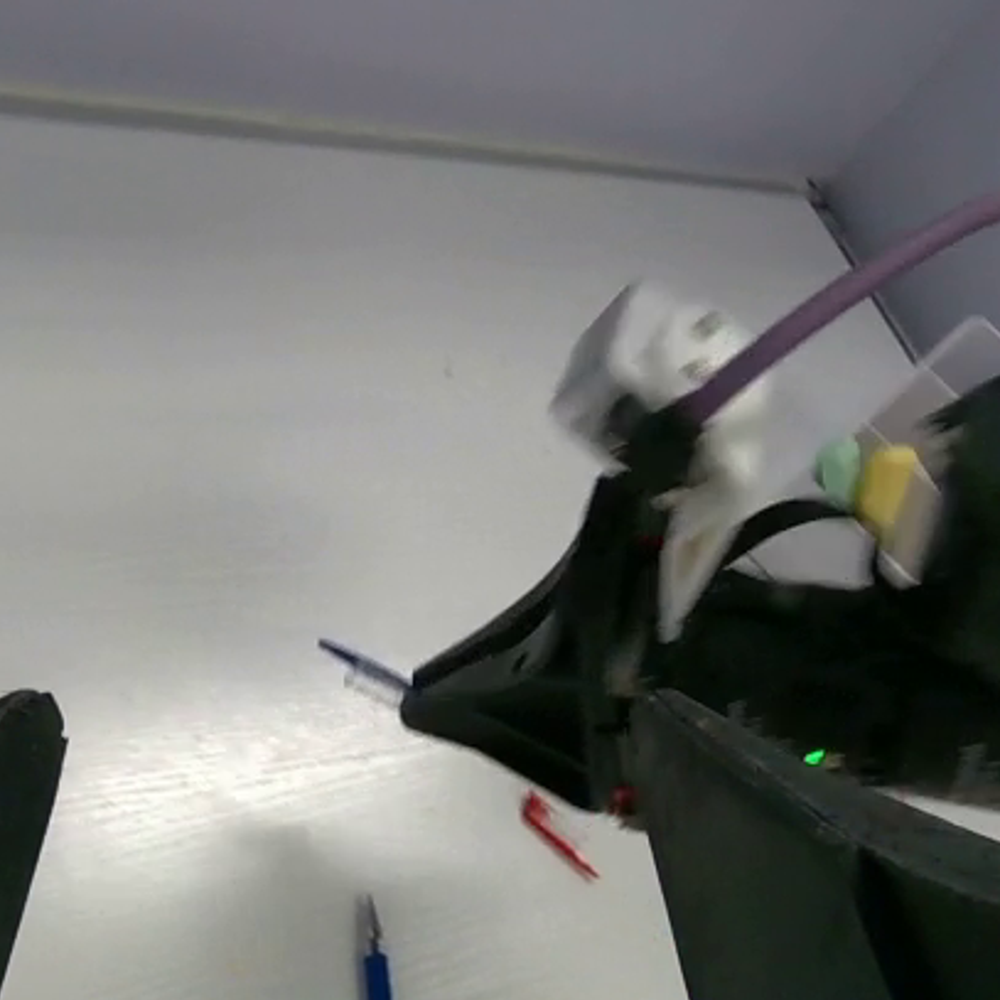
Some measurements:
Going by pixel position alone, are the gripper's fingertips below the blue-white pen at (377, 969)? No.
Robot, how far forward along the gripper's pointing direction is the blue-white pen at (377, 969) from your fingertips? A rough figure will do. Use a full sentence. Looking down the gripper's axis, the fingertips are behind the blue-white pen at (377, 969) by 0.05 metres.
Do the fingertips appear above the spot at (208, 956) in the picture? Yes.
